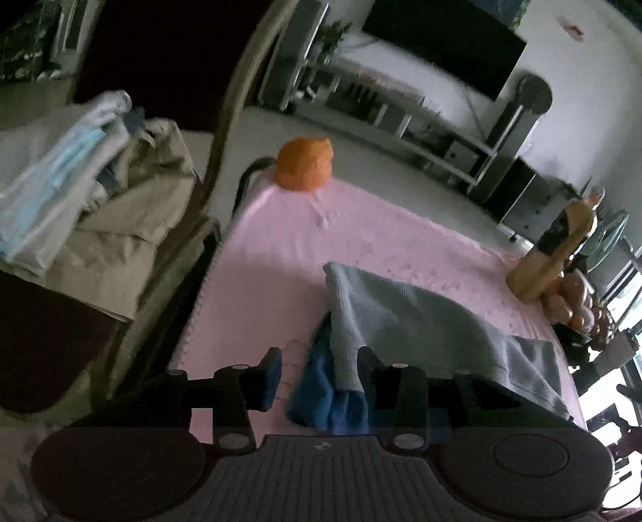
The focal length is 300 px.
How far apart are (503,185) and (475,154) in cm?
36.8

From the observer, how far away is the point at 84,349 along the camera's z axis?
17.1cm

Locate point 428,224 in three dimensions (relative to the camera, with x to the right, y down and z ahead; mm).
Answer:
(218, -123, 593)

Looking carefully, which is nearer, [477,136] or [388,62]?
[388,62]

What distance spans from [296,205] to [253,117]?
1749 millimetres

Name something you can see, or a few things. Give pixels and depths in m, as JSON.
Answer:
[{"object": "pale grey-blue knit garment", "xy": [413, 321], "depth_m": 0.310}, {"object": "orange knitted ball", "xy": [306, 165], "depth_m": 0.439}, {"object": "pink cloth-covered counter", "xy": [281, 249], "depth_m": 0.377}]

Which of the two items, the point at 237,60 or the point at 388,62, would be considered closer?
the point at 237,60

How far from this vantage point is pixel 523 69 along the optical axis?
4.947ft

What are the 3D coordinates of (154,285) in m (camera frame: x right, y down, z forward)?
(-0.156, 0.002, 0.243)

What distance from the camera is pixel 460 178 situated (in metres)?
2.239

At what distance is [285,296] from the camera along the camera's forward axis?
1.070 ft

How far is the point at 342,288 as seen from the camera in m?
0.297

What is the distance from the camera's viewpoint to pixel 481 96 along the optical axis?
1802 mm

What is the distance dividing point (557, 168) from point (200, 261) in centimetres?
305.4

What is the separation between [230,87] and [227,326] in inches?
12.13

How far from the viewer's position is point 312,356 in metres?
0.264

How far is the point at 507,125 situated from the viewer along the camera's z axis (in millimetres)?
1801
